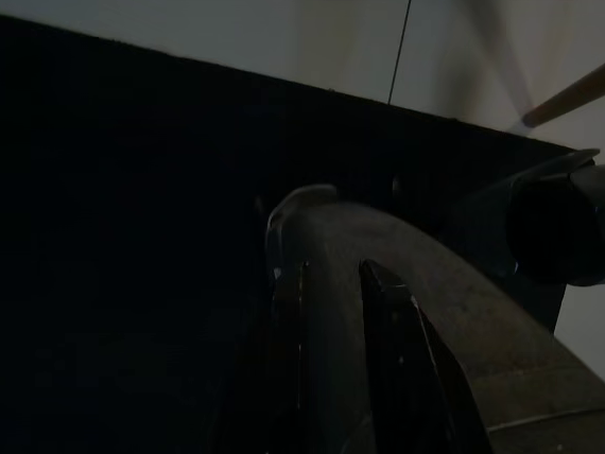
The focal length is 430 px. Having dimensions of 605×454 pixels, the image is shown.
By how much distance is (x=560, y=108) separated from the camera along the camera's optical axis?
558mm

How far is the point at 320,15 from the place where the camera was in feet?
1.737

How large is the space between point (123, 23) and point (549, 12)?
55.8 cm

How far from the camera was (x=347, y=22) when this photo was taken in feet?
1.768

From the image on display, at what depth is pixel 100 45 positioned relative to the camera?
1.597ft

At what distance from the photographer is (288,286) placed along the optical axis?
3.78 inches

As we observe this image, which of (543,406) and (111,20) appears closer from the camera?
(543,406)

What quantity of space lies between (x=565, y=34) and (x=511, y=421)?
2.220 ft

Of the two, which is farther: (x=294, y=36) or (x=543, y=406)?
(x=294, y=36)

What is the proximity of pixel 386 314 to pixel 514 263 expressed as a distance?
0.310 meters

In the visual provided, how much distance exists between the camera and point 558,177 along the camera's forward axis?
312 millimetres

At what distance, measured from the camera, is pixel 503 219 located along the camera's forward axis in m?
0.358

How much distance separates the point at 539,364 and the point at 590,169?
0.840ft

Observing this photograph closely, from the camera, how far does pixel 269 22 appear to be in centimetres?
51.7

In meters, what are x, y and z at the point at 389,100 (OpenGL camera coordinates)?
(0.113, 0.166, -0.564)

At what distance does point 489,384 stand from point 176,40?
1.660 ft

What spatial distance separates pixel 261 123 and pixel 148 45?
15.5cm

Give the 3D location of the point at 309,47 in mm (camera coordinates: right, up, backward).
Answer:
(8, 222, -531)

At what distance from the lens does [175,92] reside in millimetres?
510

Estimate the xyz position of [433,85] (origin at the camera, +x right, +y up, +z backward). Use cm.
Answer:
(17.4, 18.8, -57.2)
